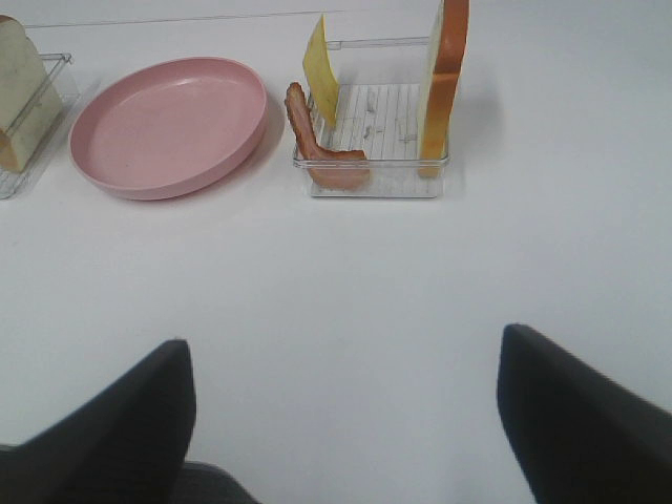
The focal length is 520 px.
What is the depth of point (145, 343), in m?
0.406
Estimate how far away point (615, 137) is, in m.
0.489
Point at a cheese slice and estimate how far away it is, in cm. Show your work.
Pixel: (321, 85)
Opposite edges: (311, 34), (332, 128)
Size in pixels = √((332 - 311)² + (128 - 34)²) = 96 px
True size ≈ 9.2 cm
Depth = focal length · true size / size in pixels = 520 · 9.2 / 96 = 49.8 cm
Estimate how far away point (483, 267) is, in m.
0.413
